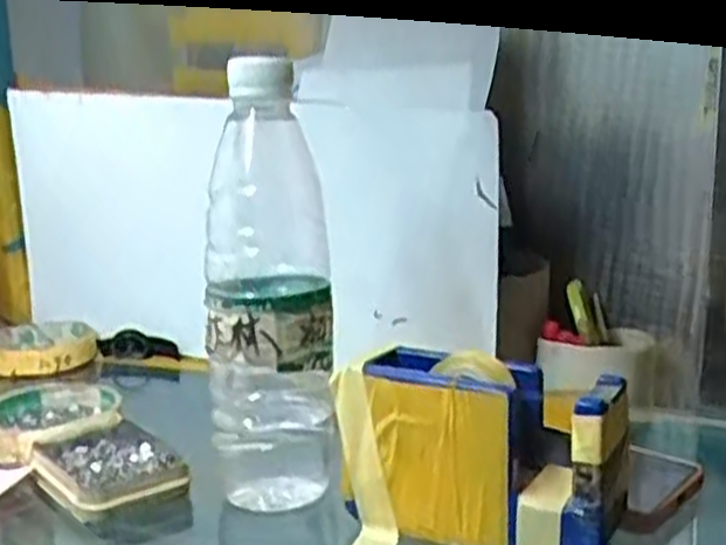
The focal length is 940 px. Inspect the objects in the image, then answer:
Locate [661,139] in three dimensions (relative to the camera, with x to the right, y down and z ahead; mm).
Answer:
(211, -94, 656)

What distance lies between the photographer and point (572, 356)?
0.652m

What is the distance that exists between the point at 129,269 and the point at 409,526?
0.405 metres

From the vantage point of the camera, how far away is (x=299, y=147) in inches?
19.16

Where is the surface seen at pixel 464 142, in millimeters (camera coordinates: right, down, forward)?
(70, -90, 644)

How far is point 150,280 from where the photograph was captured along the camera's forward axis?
75.8 centimetres

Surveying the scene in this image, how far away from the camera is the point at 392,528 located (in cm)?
45.4

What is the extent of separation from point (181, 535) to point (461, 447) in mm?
185

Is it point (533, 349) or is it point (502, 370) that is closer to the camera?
point (502, 370)

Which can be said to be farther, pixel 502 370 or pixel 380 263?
pixel 380 263

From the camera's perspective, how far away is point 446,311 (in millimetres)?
668

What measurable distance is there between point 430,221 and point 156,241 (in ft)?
0.745

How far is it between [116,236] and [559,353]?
14.38 inches

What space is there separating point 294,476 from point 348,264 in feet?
0.695

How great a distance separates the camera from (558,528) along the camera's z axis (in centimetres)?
40.9

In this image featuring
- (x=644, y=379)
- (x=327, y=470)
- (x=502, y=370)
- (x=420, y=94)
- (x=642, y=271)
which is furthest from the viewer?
(x=642, y=271)

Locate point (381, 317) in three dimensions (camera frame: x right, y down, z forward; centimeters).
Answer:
(1.4, 3.3, 68.4)

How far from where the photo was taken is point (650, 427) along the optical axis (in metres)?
0.607

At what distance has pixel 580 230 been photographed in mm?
789

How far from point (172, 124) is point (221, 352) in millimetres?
261

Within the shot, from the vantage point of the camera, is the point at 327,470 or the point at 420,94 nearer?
the point at 327,470

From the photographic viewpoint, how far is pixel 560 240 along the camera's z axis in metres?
0.835

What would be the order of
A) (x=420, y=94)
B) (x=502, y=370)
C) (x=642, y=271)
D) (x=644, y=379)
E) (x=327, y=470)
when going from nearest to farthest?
(x=502, y=370) < (x=327, y=470) < (x=644, y=379) < (x=420, y=94) < (x=642, y=271)
